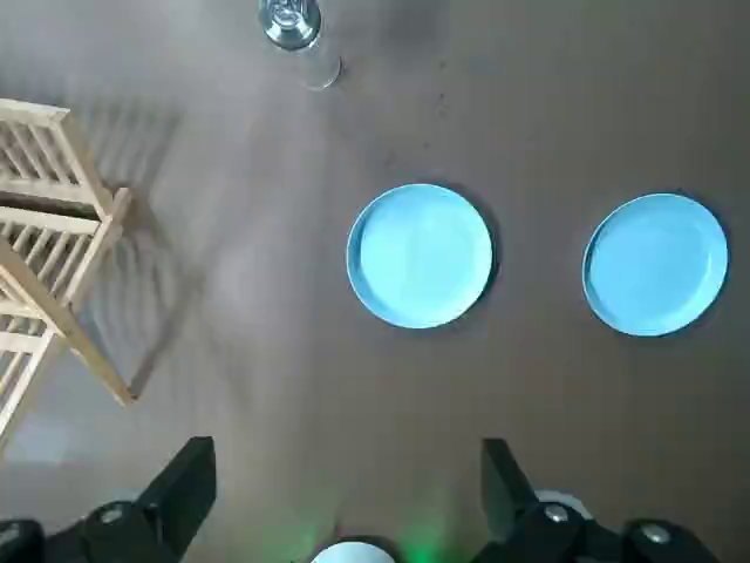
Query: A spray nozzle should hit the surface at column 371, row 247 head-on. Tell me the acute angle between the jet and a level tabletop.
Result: 89 degrees
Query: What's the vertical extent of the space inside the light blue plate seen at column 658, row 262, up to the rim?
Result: 12 millimetres
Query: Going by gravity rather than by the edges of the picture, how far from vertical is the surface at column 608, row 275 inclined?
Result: 89 degrees
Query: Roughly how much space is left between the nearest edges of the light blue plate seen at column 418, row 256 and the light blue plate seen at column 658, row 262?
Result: 120 millimetres
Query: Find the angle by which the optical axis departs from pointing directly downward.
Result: 11 degrees
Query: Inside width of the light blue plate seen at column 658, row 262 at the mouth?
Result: 167 millimetres
